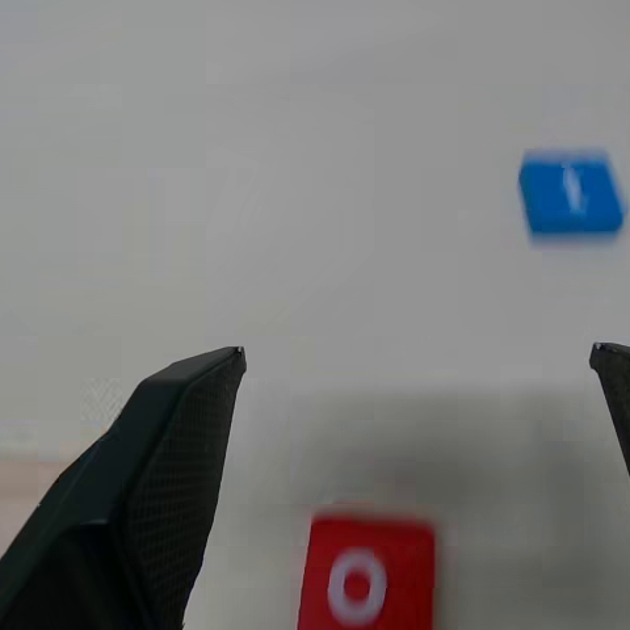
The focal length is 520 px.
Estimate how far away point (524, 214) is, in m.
0.19
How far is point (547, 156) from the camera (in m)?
0.19
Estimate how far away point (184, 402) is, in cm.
7.2
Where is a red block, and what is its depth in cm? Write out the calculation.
Pixel: (369, 571)
Edges: (305, 572), (433, 572)
Size in pixels = 433 - 305 = 128 px
True size ≈ 2.8 cm
Depth = focal length · true size / size in pixels = 520 · 2.8 / 128 = 11.4 cm
